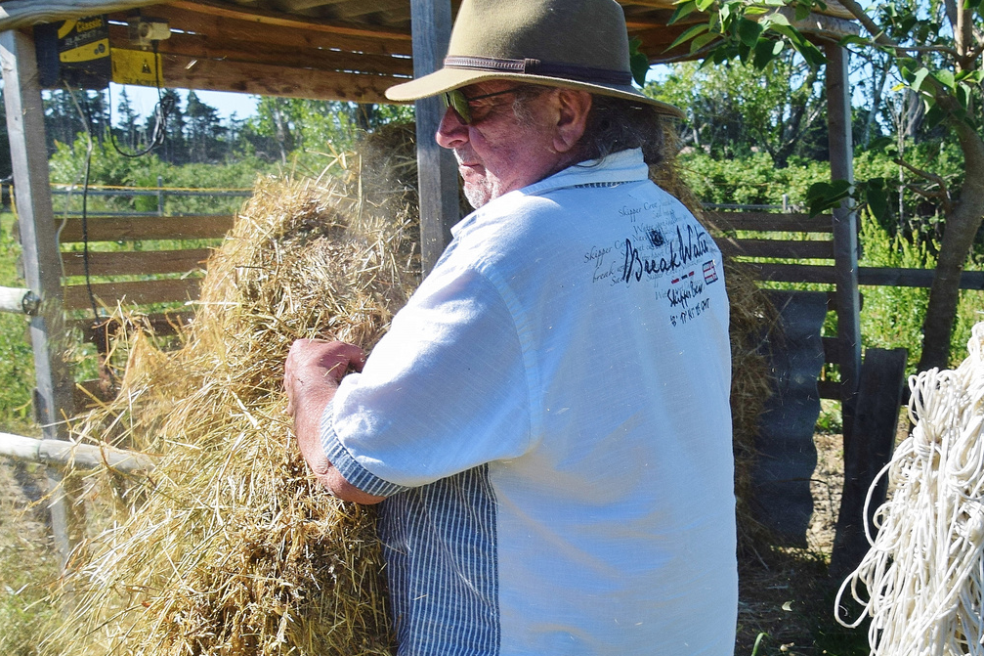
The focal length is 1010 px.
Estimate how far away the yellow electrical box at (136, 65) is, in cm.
442.4
